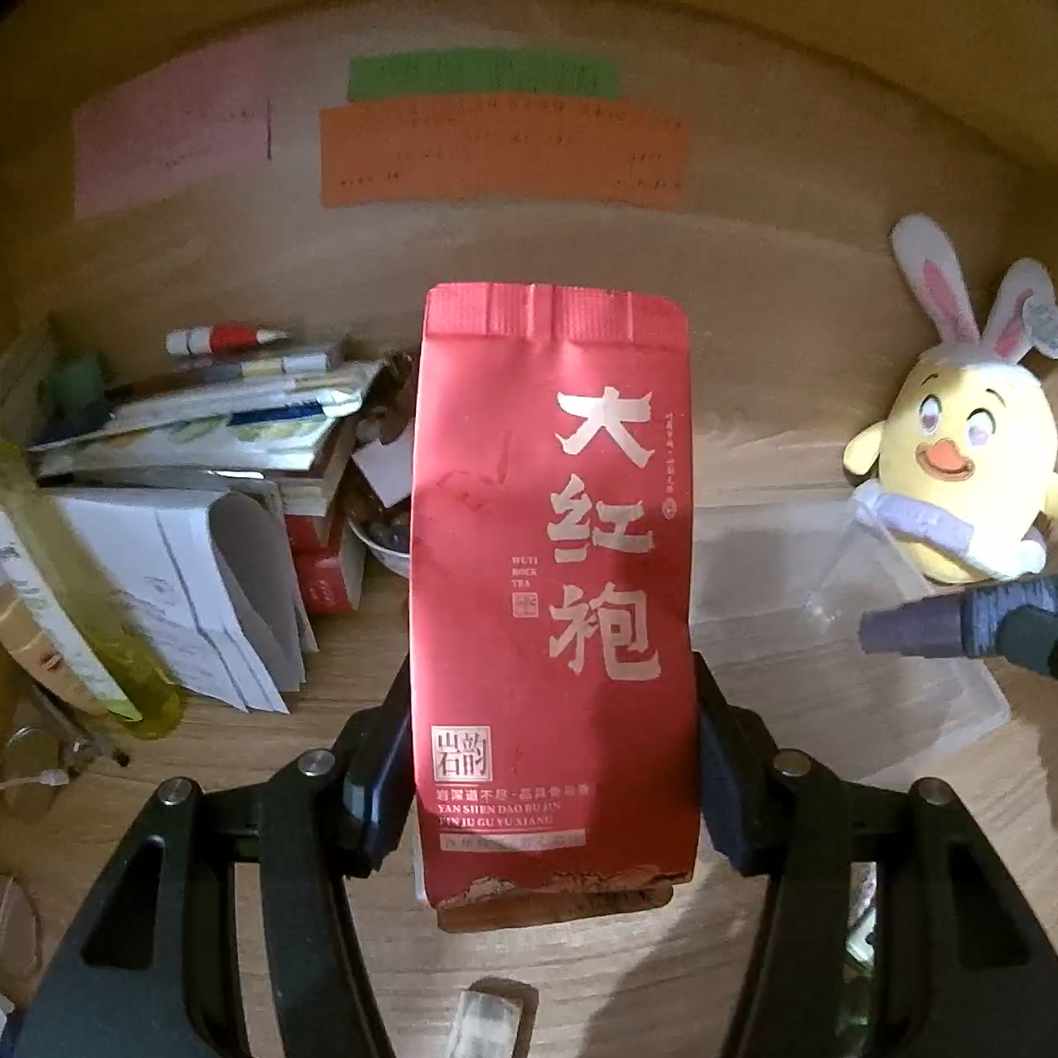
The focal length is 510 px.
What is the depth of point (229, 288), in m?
0.231
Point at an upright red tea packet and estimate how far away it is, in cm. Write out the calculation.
Position in the image: (551, 581)
Opposite edges: (410, 608), (690, 602)
Size in pixels = √((690 - 410)² + (608 - 602)²) = 280 px
Physical size ≈ 5.3 cm
Distance = focal length × physical size / size in pixels = 510 × 5.3 / 280 = 9.7 cm
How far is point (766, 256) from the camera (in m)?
0.276
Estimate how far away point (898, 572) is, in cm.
24.1
